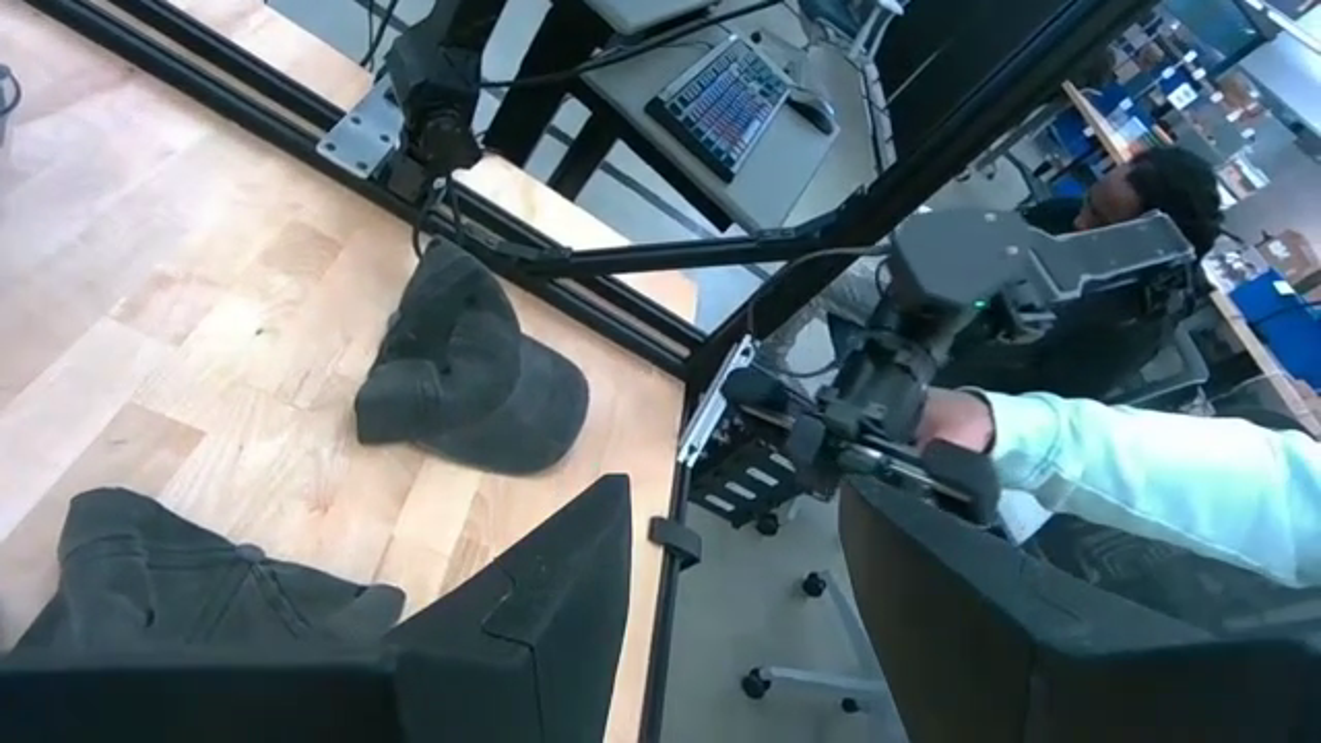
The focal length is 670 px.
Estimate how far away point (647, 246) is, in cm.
70.8
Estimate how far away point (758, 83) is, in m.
1.211
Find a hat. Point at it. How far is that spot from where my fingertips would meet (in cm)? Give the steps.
Where the fingertips would meet: pixel (728, 495), depth ≈ 11.0 cm
Hat: pixel (469, 393), depth ≈ 55.0 cm
Ahead = object depth - fingertip depth = 55.0 - 11.0 = 44.0 cm
Right of the fingertips ≈ -17.2 cm
Down from the fingertips ≈ -0.7 cm
Total distance = √(ahead² + right² + down²) = √(44.0² + (-17.2)² + (-0.7)²) = 47.2 cm
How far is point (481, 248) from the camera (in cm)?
69.8
